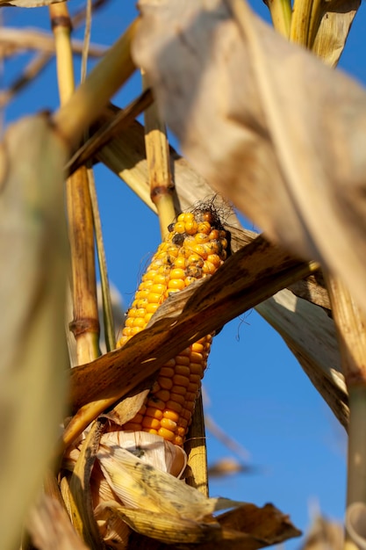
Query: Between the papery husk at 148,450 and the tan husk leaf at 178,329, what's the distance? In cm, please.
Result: They're about 7.9 centimeters apart.
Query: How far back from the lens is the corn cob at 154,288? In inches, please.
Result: Close to 31.5 inches.
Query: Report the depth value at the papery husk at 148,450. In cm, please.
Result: Approximately 74.5 centimeters.
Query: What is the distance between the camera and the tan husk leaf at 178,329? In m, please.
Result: 0.738 meters or so.
